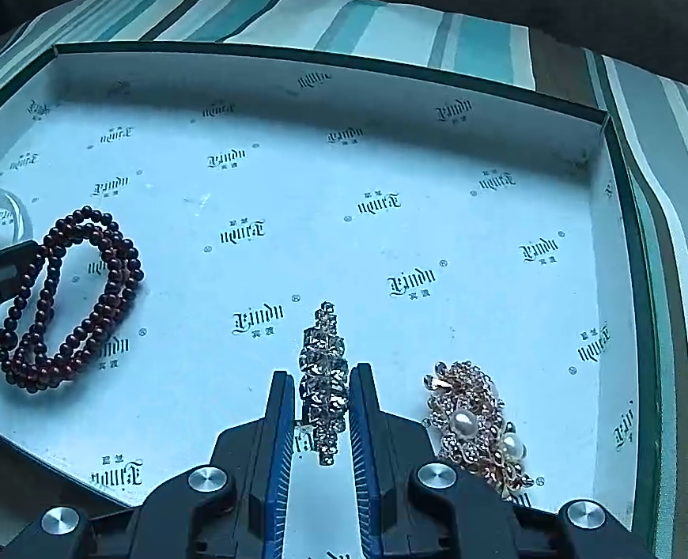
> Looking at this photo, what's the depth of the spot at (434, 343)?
~17 cm.
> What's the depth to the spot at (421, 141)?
~23 cm.
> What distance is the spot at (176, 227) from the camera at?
~20 cm.
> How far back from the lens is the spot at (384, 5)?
~35 cm.
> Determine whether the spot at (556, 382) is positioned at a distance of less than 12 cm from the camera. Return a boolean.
False
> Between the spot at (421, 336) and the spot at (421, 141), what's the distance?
~11 cm.
